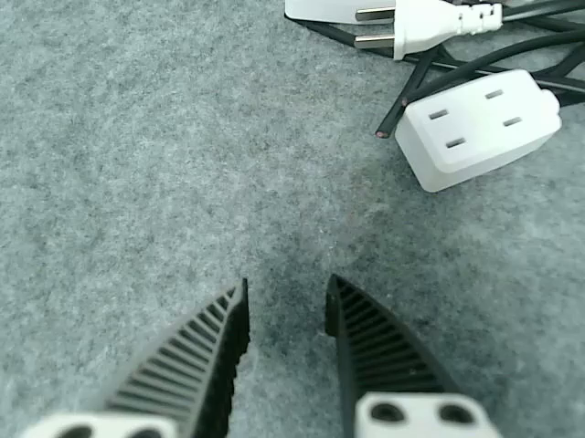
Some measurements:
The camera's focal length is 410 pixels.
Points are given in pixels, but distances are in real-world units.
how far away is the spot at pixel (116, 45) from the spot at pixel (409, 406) 20.0 cm
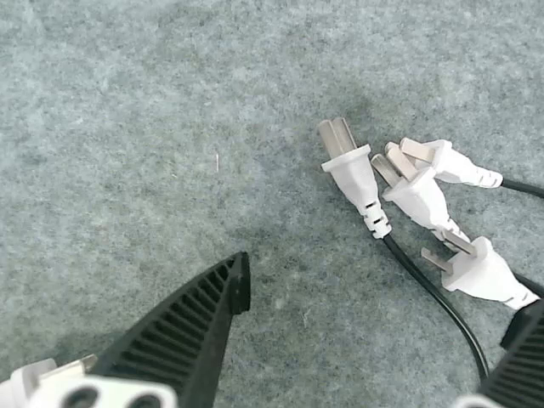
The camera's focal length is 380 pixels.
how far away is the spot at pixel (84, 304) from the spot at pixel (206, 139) 8.2 cm
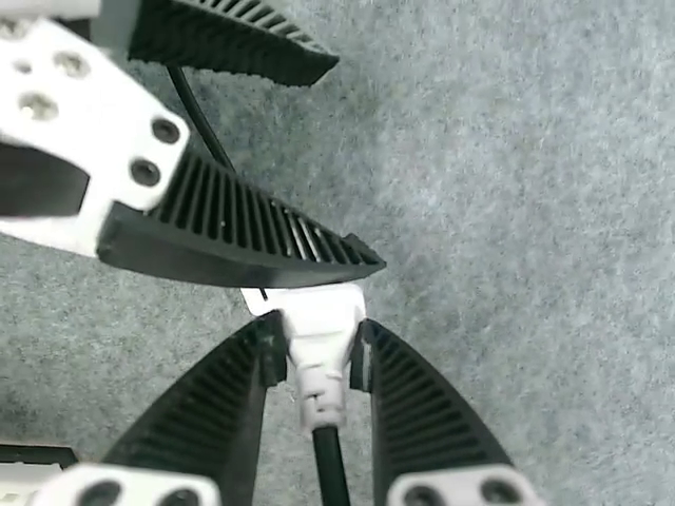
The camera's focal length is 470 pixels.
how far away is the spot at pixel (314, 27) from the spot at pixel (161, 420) 18.1 cm
